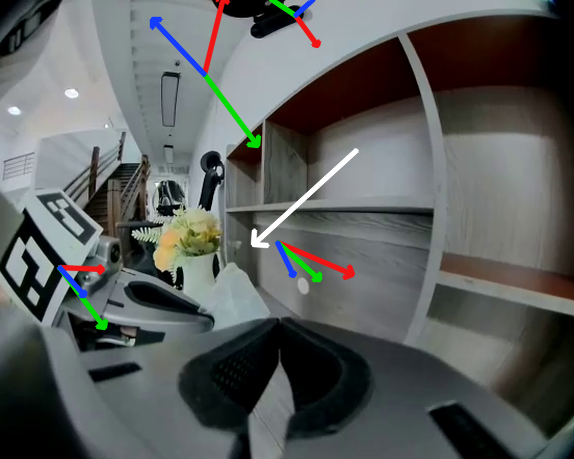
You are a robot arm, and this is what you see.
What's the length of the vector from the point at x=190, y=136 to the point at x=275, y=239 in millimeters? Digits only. 3651
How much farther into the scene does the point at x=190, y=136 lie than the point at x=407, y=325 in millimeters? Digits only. 2584
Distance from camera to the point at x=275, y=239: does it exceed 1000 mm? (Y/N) N
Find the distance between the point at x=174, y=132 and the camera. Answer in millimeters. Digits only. 2518
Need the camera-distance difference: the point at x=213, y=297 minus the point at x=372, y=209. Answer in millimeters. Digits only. -28
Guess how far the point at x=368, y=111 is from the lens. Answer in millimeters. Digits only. 262
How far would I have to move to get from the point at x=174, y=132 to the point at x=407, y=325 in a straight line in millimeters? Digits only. 4036
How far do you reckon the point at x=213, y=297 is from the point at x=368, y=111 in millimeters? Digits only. 415
